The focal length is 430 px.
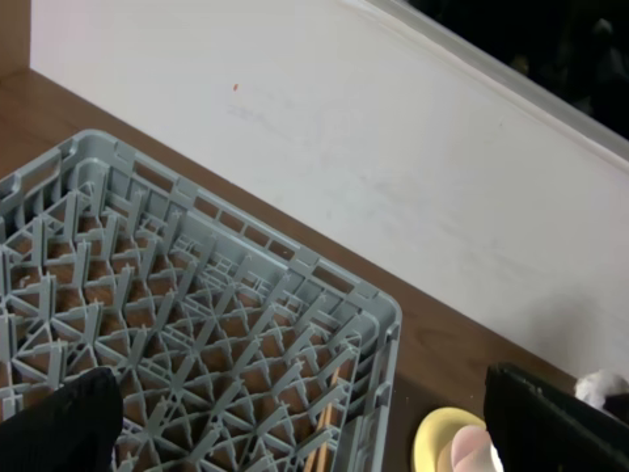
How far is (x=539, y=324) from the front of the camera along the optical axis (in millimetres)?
766

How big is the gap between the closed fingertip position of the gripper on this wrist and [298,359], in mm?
481

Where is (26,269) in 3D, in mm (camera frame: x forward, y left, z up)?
(485, 339, -39)

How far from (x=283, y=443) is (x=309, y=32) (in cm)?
52.3

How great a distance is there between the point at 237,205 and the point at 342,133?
0.21m

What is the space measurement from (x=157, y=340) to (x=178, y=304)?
0.06 metres

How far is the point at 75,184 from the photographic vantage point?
56.4 centimetres

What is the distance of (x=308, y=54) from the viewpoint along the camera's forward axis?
1.957 feet

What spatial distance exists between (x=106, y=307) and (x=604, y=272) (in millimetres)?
725

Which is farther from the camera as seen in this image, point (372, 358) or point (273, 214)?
point (273, 214)

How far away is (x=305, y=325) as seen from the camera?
599 millimetres

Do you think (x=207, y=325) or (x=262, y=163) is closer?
(x=207, y=325)

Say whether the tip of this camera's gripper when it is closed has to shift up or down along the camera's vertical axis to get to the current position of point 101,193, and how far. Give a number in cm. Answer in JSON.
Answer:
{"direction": "up", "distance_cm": 9.3}

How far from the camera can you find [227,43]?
61.5cm

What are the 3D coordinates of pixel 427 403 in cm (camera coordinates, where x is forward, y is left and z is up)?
(62.4, -16.5, -24.3)

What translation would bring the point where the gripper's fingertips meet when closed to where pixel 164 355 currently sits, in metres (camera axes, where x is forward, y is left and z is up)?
(0.387, 0.168, -0.104)

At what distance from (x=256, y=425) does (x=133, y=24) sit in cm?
59.7

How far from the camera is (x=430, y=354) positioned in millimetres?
694

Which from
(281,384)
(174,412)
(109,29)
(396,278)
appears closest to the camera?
(174,412)

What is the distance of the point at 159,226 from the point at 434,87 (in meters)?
0.43

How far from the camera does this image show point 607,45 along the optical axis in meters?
0.59

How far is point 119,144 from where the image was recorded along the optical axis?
561 mm

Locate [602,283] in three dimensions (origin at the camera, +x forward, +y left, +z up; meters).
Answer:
(0.691, -0.458, -0.076)

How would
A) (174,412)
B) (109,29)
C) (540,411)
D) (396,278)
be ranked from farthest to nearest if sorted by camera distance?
(396,278) > (109,29) > (174,412) > (540,411)

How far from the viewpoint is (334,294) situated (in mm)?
609

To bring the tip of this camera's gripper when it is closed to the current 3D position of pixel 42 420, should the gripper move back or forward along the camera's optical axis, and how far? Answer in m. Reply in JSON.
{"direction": "back", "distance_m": 0.028}

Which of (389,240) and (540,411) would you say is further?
(389,240)
